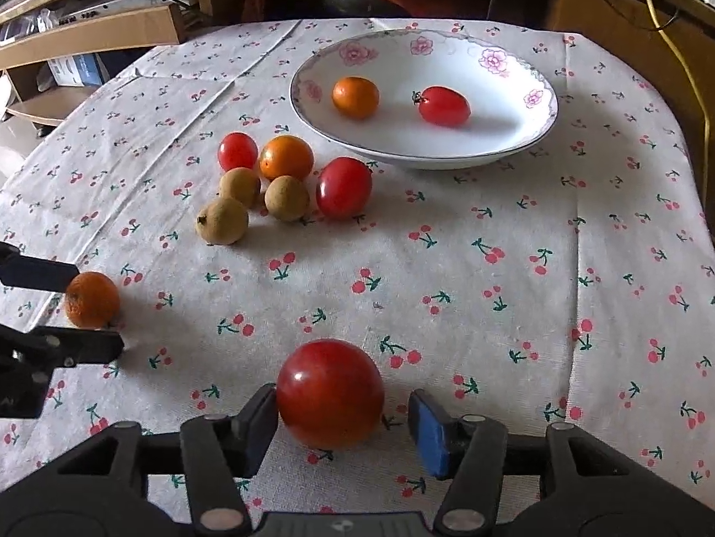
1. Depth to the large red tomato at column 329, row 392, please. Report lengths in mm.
Estimated at 122mm.
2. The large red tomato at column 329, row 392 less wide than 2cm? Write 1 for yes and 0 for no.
0
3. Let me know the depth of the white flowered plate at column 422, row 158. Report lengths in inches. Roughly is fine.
It's about 8in away.
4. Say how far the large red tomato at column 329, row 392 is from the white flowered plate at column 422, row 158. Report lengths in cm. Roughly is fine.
Roughly 14cm in a straight line.
